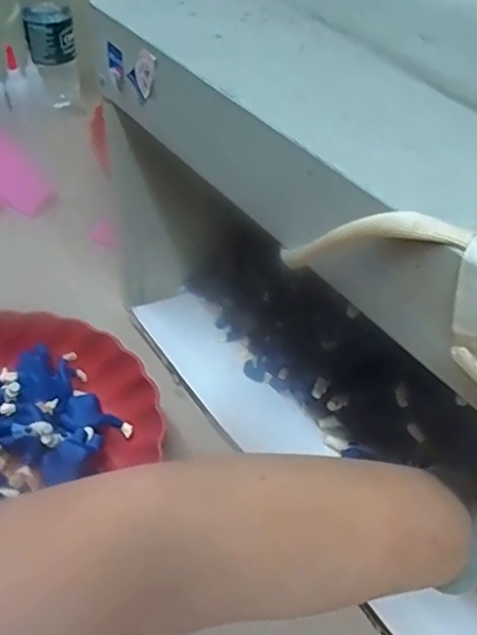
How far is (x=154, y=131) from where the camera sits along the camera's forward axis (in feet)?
1.34

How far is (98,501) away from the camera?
258 mm

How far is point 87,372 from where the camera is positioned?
503mm

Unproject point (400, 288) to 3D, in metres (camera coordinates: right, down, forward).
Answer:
(0.066, -0.012, 0.252)

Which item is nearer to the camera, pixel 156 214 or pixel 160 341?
pixel 160 341

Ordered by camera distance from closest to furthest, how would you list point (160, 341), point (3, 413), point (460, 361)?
point (460, 361) < point (3, 413) < point (160, 341)

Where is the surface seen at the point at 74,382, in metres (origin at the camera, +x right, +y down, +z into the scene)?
(-0.134, 0.053, 0.503)

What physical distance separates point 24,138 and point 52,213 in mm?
261

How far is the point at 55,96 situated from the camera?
2.767 feet

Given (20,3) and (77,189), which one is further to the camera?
(20,3)

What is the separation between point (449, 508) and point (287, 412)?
184 mm

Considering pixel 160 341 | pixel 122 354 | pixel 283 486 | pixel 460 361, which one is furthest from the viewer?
pixel 160 341

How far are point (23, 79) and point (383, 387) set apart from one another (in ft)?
2.08

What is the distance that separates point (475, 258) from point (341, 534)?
14.2cm

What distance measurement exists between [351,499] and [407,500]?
3.4cm

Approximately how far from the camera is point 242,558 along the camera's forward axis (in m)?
0.27

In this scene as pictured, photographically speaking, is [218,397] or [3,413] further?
[218,397]

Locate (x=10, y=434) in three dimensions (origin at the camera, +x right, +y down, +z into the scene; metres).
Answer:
(-0.166, 0.085, 0.448)

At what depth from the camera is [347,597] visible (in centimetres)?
31.0

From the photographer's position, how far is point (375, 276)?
262 millimetres

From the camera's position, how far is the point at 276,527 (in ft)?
0.89

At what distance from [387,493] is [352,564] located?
37 mm

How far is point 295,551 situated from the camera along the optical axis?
0.28 meters
